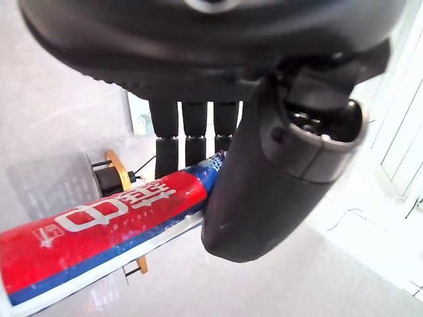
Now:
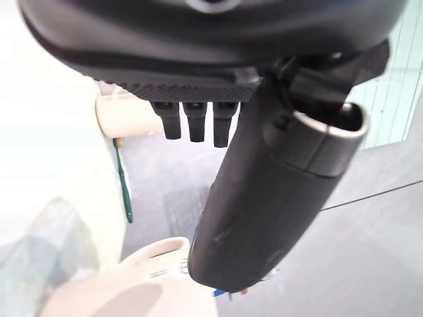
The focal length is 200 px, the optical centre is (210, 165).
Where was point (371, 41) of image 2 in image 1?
on the gripper
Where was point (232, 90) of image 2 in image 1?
on the gripper
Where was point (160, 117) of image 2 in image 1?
moved
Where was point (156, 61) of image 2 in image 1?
on the gripper
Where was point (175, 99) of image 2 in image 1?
on the gripper
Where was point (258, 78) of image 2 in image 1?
on the gripper
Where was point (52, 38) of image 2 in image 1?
on the gripper
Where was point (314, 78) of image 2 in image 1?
on the gripper
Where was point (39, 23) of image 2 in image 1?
on the gripper
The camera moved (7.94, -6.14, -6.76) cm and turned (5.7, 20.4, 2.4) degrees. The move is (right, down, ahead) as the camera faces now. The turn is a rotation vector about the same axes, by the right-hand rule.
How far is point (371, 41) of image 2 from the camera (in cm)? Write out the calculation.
In image 1: it moves with the camera, so can't triangulate
Depth ~ 4.7 cm
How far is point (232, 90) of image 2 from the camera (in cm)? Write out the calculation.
In image 1: it moves with the camera, so can't triangulate
Depth ~ 6.8 cm
